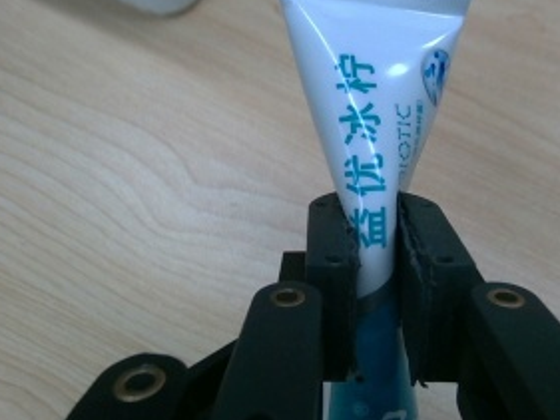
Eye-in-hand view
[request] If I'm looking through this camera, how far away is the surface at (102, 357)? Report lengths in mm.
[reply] approximately 191 mm
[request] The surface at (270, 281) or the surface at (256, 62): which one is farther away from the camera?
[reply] the surface at (256, 62)
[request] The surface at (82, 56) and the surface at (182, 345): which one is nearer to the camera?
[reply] the surface at (182, 345)
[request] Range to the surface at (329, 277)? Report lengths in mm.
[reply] approximately 76 mm
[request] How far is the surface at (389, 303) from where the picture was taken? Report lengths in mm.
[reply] approximately 90 mm
